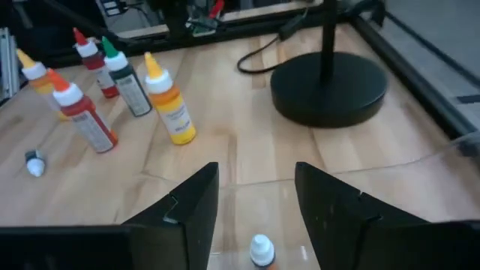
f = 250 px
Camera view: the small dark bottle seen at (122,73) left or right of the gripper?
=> left
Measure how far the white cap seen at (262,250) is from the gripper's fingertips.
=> 8.7 cm
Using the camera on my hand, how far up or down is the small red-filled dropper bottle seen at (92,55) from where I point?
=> 3.6 cm up
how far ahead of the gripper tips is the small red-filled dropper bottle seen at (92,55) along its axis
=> 32.0 cm
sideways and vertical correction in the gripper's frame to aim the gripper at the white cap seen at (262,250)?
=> 0.6 cm right, then 8.0 cm down
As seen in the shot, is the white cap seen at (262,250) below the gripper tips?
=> yes
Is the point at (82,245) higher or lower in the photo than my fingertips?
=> lower
